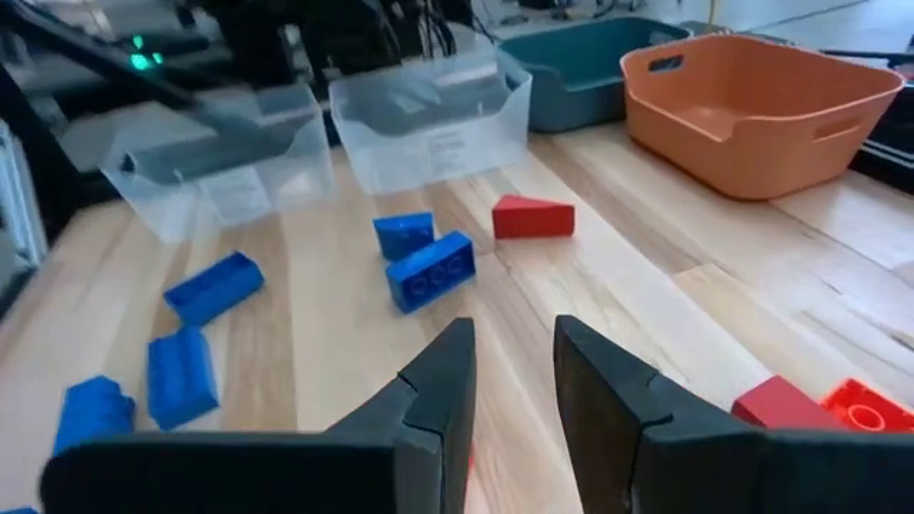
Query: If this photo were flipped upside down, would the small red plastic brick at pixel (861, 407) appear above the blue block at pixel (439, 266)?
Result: Yes.
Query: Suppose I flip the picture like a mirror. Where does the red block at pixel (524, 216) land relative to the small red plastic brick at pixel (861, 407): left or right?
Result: Right.
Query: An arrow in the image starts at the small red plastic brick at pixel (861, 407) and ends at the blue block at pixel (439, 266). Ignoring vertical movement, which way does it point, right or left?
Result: Left.
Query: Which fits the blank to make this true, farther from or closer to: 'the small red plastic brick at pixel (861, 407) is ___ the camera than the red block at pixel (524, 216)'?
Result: Closer to.
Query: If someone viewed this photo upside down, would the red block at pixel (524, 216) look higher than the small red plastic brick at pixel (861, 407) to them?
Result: No.
